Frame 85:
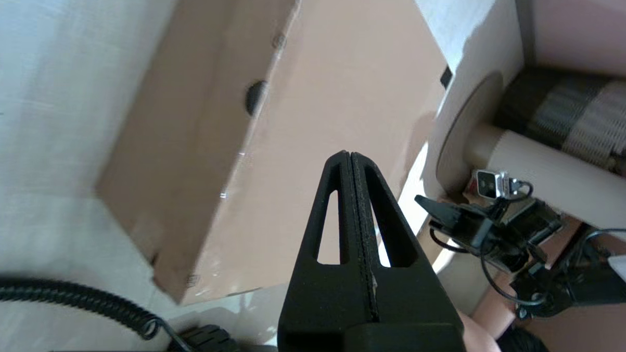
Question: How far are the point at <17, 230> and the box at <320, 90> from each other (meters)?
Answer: 0.273

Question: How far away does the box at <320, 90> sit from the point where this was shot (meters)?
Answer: 0.251

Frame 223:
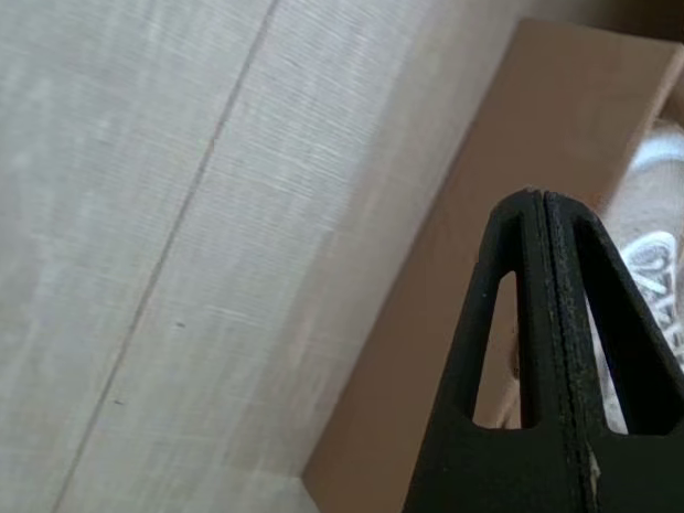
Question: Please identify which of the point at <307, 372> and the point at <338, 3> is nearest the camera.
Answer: point at <338, 3>

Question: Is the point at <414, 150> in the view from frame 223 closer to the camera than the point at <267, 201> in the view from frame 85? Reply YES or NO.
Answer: NO

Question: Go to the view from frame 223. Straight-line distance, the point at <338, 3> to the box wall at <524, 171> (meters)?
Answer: 0.113

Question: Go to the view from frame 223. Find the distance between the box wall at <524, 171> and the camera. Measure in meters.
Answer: 0.328

